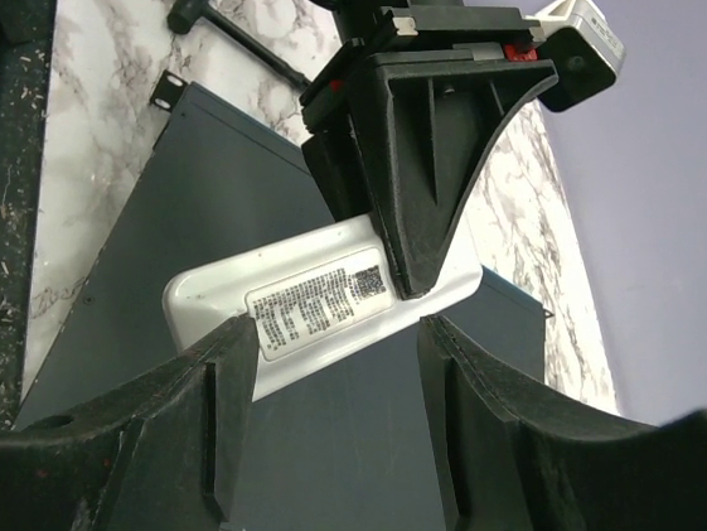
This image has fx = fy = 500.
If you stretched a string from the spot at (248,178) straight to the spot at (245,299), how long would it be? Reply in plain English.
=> The Euclidean distance from the spot at (248,178) to the spot at (245,299) measures 24.0 centimeters.
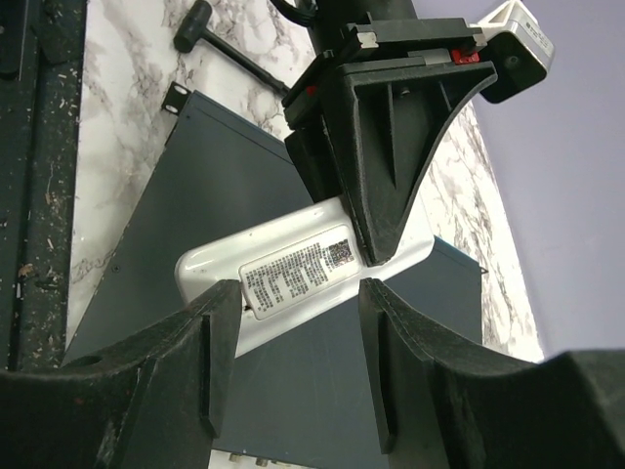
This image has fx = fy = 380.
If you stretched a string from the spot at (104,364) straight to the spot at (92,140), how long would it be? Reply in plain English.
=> The Euclidean distance from the spot at (104,364) to the spot at (92,140) measures 33.1 centimeters.
